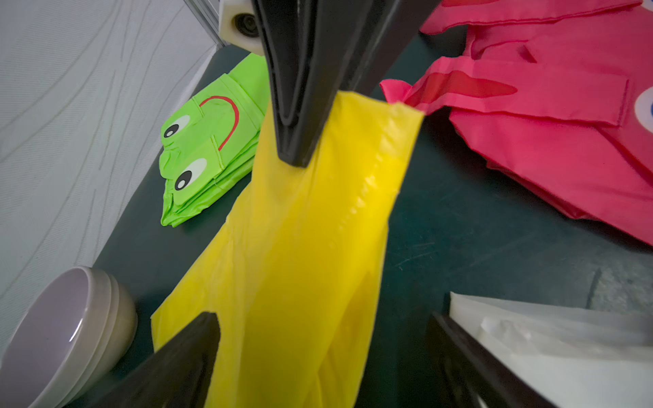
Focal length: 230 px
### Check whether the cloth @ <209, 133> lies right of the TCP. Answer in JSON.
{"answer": false}

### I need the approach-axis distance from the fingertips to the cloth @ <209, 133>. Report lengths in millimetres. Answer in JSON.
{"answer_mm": 262}

